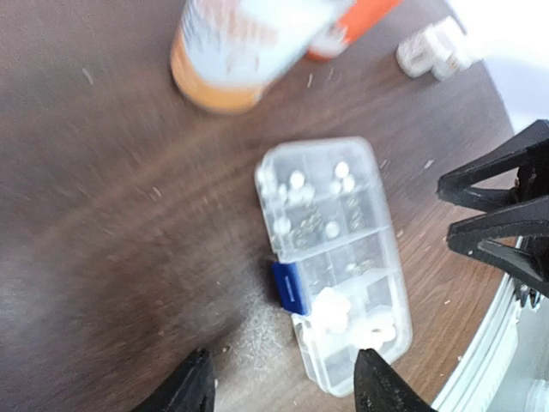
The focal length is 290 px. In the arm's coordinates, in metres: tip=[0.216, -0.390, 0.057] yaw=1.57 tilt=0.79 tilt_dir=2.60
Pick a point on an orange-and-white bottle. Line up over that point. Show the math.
Orange-and-white bottle: at (235, 46)
Where the gripper would land: (244, 341)
Offset right in the image ≈ -0.030 m
Offset up in the image ≈ 0.109 m
Image right, in the arm's axes = (cos(yaw), sin(yaw)) = (cos(1.57), sin(1.57)) = (0.001, 1.000)
Image up, in the arm's axes = (-sin(yaw), cos(yaw)) = (-1.000, 0.001)
Move = offset right × image right + offset up × image up = -0.030 × (0.001, 1.000) + 0.109 × (-1.000, 0.001) = (-0.109, -0.030) m
New position = tip + move = (0.216, -0.390) + (-0.109, -0.030) = (0.107, -0.420) m
Distance to move = √((-0.109)² + (-0.030)²) = 0.113 m
Lined up already (within 0.02 m)? 0.113 ≥ 0.02, so no
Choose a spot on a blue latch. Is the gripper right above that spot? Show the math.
Blue latch: at (288, 282)
Where the gripper would land: (244, 341)
Offset right in the image ≈ 0.015 m
Offset up in the image ≈ 0.030 m
Image right, in the arm's axes = (cos(yaw), sin(yaw)) = (cos(1.57), sin(1.57)) = (0.001, 1.000)
Image up, in the arm's axes = (-sin(yaw), cos(yaw)) = (-1.000, 0.001)
Move = offset right × image right + offset up × image up = 0.015 × (0.001, 1.000) + 0.030 × (-1.000, 0.001) = (-0.030, 0.015) m
New position = tip + move = (0.216, -0.390) + (-0.030, 0.015) = (0.186, -0.375) m
Distance to move = √((-0.030)² + 0.015²) = 0.034 m
Lined up (within 0.02 m)? 0.034 ≥ 0.02, so no
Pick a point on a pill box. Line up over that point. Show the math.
Pill box: at (338, 272)
Where the gripper would land: (244, 341)
Offset right in the image ≈ 0.049 m
Offset up in the image ≈ 0.035 m
Image right, in the arm's axes = (cos(yaw), sin(yaw)) = (cos(1.57), sin(1.57)) = (0.001, 1.000)
Image up, in the arm's axes = (-sin(yaw), cos(yaw)) = (-1.000, 0.001)
Move = offset right × image right + offset up × image up = 0.049 × (0.001, 1.000) + 0.035 × (-1.000, 0.001) = (-0.035, 0.049) m
New position = tip + move = (0.216, -0.390) + (-0.035, 0.049) = (0.181, -0.341) m
Distance to move = √((-0.035)² + 0.049²) = 0.060 m
Lined up already (within 0.02 m)? 0.060 ≥ 0.02, so no
